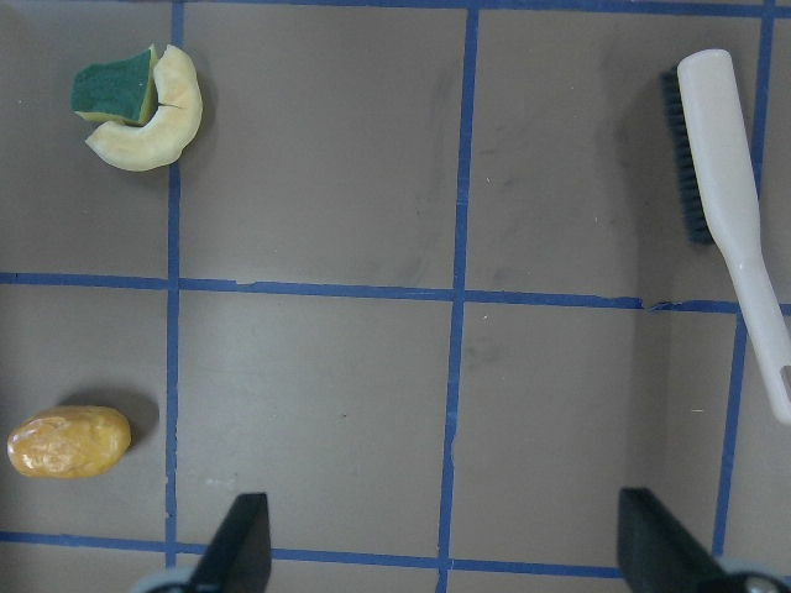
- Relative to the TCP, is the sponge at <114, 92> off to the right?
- nope
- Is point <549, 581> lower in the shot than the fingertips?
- yep
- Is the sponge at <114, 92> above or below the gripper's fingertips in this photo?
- above
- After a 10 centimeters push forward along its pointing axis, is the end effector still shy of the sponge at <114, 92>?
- yep
